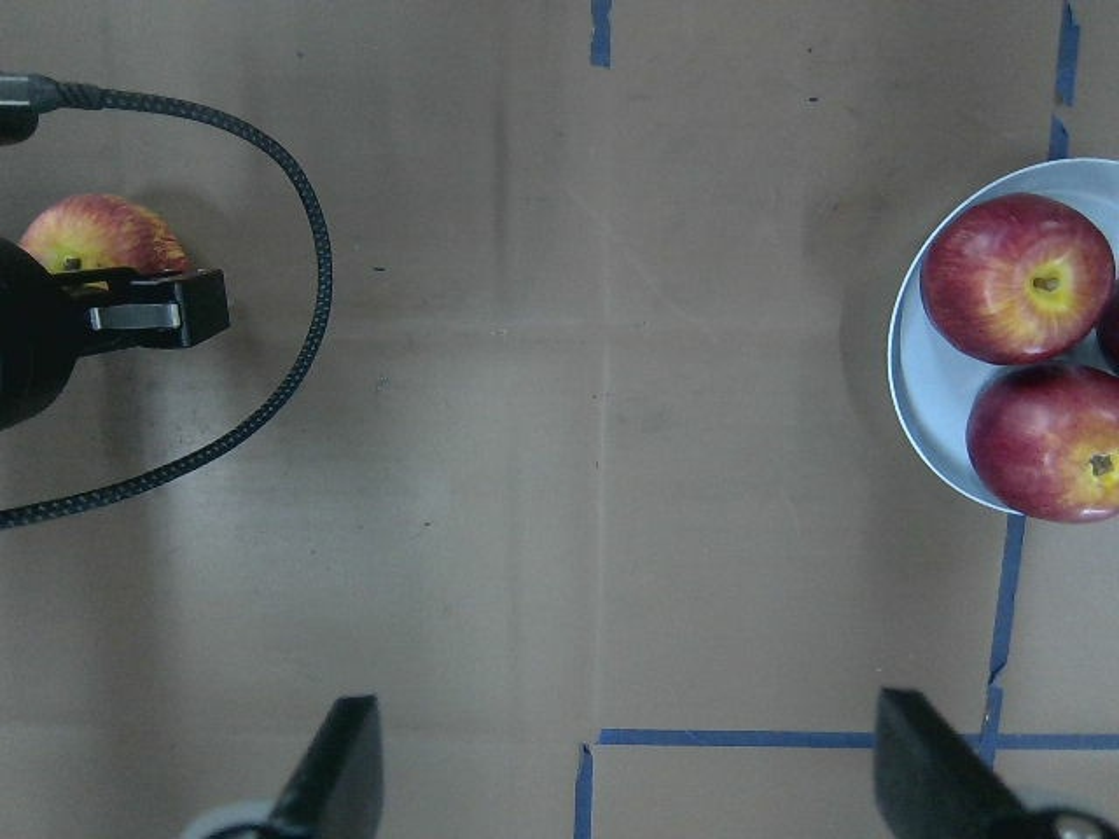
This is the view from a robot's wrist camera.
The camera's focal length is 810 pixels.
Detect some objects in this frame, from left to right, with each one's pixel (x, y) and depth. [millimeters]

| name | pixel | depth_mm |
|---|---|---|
| red apple | [81, 231] | 362 |
| white bowl | [934, 387] | 427 |
| red apple | [1023, 277] | 355 |
| red apple | [1042, 439] | 378 |

